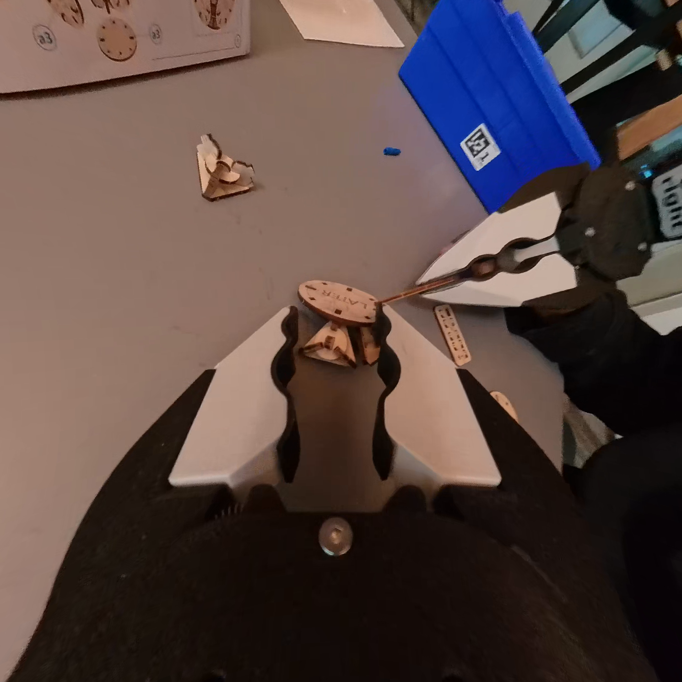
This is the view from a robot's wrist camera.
The distance separating the surface at column 174, row 233 and the surface at column 69, row 497 is roughly one hundred thirteen millimetres.
The distance separating the surface at column 184, row 310 and the surface at column 648, row 657 is roughly three hundred sixty-one millimetres.
The distance separating the surface at column 75, row 501 and the surface at column 213, row 57 is roughly two hundred forty-eight millimetres.
The distance between the lens and the surface at column 174, row 233 is one hundred thirty-nine millimetres.
Along the camera's viewing axis, the surface at column 184, row 310 is one hundred thirty-one millimetres out.
The camera sees the surface at column 75, row 501 at a depth of ninety-four millimetres.
